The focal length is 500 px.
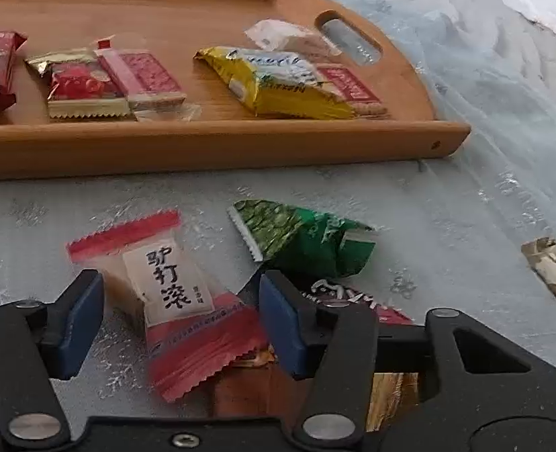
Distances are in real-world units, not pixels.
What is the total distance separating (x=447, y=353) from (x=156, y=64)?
251 mm

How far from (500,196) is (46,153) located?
0.882 feet

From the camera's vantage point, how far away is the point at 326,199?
256 mm

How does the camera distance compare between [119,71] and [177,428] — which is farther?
[119,71]

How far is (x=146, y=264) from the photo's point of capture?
0.155 meters

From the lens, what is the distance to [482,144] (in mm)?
341

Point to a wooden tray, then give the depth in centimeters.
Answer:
(120, 146), 20.8 centimeters

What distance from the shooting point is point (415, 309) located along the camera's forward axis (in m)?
0.215

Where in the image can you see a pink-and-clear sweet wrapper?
(171, 301)

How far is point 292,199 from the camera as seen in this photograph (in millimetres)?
248

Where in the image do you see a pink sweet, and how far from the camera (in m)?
[144,79], 0.263 m

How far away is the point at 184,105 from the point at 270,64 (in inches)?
2.75

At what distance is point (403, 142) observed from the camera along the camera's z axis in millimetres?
294

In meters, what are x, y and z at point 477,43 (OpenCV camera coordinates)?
(0.266, -0.221, 0.582)

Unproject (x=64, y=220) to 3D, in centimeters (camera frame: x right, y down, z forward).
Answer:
(-8.7, -0.1, 19.2)

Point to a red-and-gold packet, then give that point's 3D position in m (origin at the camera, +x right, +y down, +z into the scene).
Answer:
[80, 86], at (-0.098, -0.069, 0.231)

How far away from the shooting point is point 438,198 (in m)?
0.287

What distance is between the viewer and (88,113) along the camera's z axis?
22.6cm

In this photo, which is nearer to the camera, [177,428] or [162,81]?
[177,428]

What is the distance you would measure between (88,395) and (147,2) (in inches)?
13.00

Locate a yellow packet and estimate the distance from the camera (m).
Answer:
(274,82), 0.270 m

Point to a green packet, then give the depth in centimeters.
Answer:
(299, 238), 19.2 centimeters
